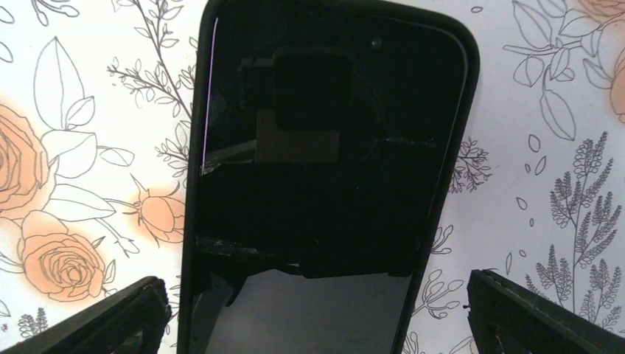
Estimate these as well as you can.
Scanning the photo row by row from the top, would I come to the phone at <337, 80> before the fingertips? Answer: Yep.
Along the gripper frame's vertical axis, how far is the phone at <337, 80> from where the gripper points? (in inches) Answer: The gripper should go 2.3 inches up.
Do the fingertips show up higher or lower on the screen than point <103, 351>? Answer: In the image, the fingertips appear higher than point <103, 351>.
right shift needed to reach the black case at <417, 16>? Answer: yep
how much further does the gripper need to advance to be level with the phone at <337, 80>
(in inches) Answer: Approx. 1.1 inches.
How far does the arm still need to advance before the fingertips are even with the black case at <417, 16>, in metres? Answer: About 0.033 metres, forward only.
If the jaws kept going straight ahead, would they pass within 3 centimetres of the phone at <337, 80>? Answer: nope
